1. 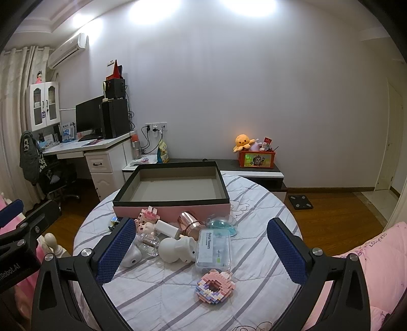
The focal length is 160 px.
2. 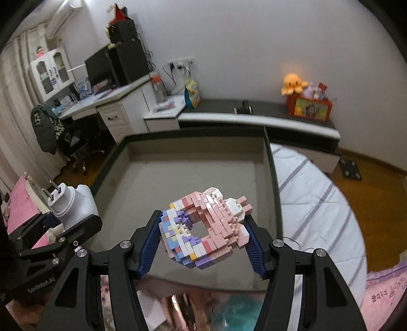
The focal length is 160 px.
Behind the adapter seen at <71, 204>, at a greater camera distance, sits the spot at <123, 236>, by 9.8cm.
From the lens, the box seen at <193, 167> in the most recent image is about 27.8cm away.
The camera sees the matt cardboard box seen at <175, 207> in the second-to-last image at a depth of 33.7cm.
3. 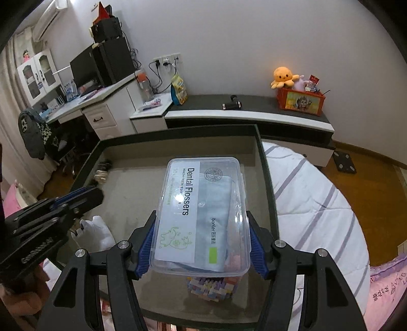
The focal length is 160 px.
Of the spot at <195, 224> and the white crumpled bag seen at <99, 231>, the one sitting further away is the white crumpled bag seen at <99, 231>.
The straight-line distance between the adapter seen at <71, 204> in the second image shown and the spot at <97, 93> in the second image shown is 175.0cm.
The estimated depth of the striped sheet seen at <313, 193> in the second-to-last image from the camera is 20.0cm.
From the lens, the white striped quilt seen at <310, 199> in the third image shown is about 17.4cm away.
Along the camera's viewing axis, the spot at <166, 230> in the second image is 9.2cm out.
